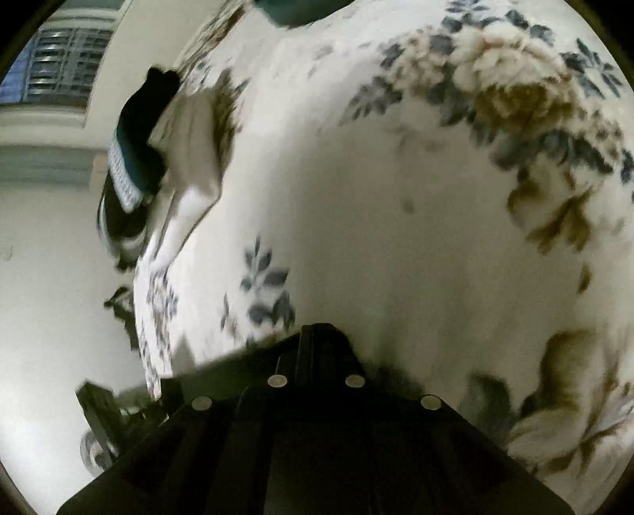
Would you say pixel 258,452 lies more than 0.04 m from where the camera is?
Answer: yes
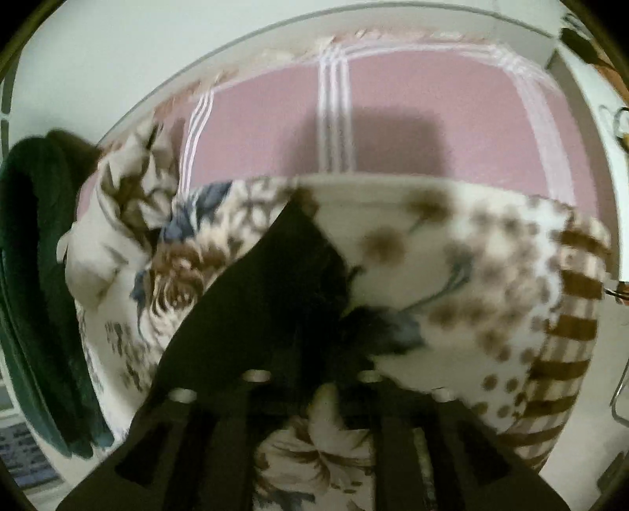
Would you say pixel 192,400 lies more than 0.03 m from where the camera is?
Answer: yes
